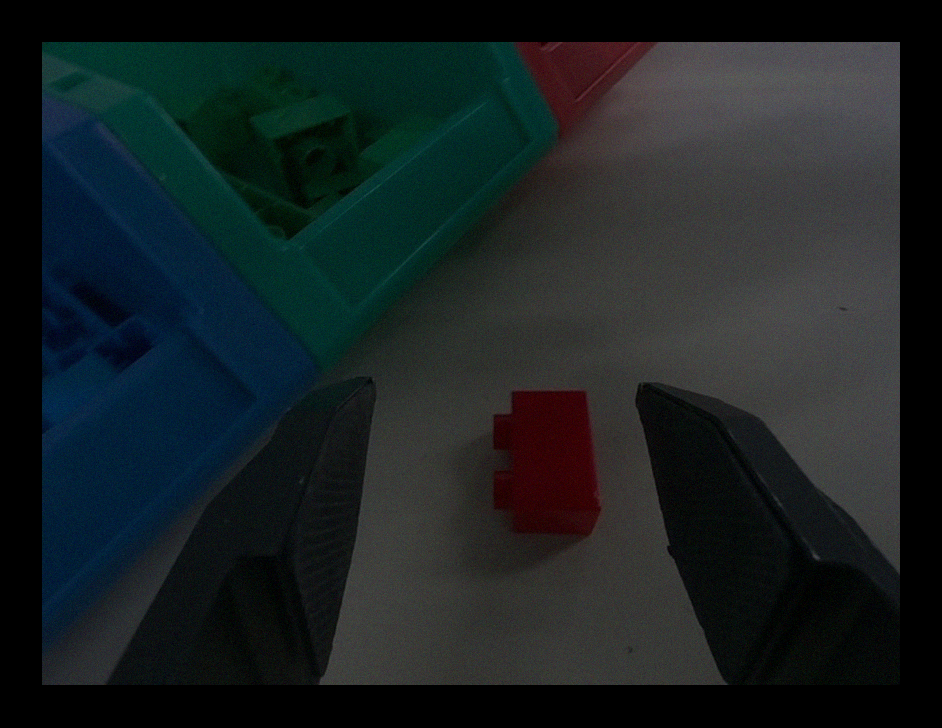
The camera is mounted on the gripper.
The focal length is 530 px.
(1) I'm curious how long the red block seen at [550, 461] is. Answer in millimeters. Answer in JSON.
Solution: {"estimate_mm": 35}
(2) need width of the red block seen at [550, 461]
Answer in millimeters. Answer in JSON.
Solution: {"estimate_mm": 20}
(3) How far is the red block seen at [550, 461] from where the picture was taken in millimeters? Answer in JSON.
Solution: {"estimate_mm": 123}
